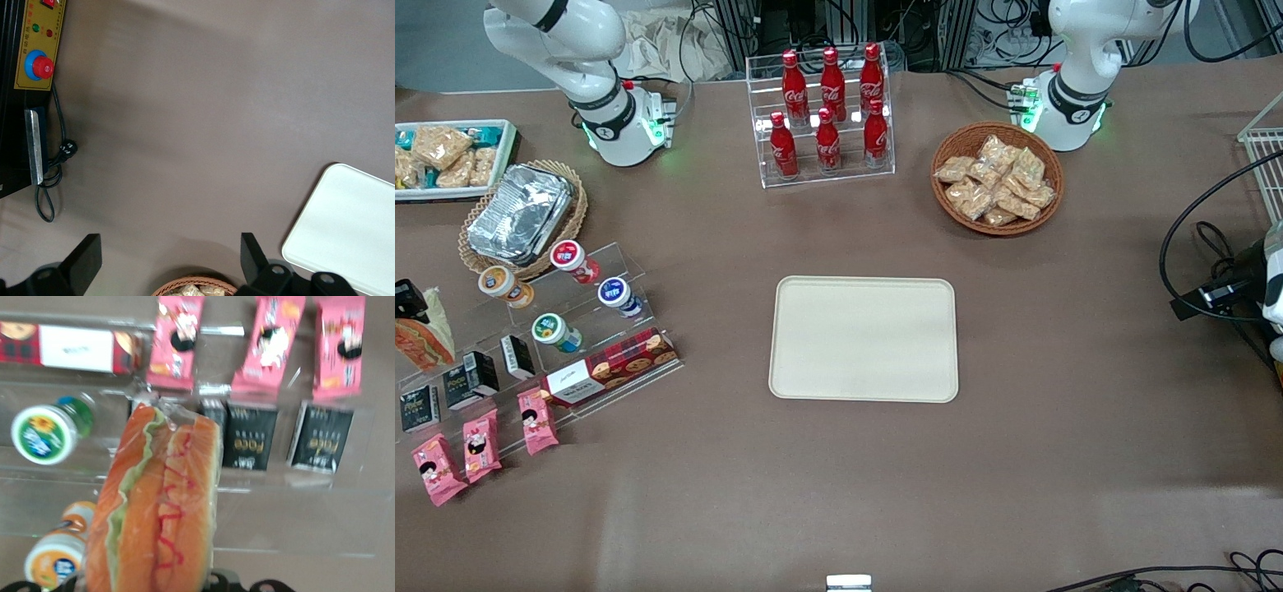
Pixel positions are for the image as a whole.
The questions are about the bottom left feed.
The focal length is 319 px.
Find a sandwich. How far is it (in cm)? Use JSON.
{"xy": [156, 509], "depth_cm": 11.8}
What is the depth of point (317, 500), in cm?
48.4
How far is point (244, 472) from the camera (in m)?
0.36
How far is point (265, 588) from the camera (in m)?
0.10
